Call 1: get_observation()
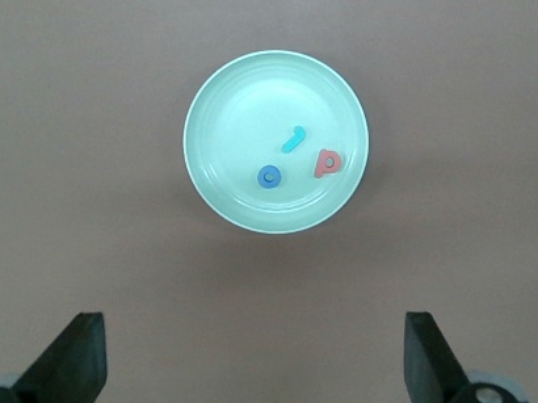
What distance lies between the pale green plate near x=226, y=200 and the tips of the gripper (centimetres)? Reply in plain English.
Around 39.9 centimetres to the pale green plate near x=226, y=200.

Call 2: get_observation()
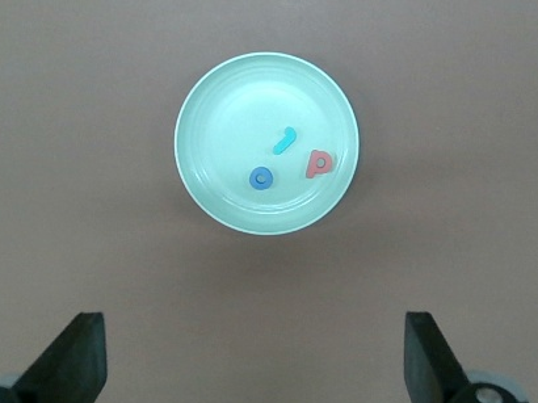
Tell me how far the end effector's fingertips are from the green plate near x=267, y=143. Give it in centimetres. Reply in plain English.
approx 40.5 centimetres

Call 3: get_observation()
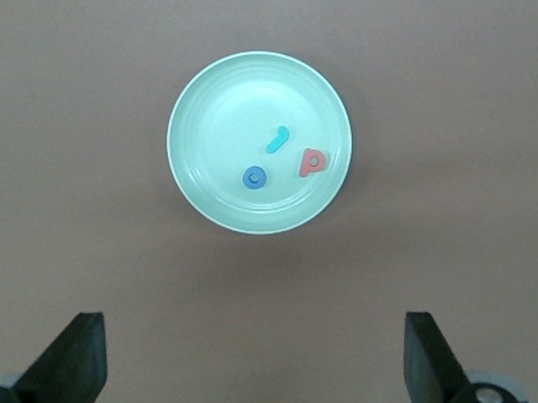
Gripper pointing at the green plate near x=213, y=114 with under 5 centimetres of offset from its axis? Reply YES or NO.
NO

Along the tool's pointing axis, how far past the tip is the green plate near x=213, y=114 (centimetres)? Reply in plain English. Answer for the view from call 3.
Close to 40.3 centimetres.

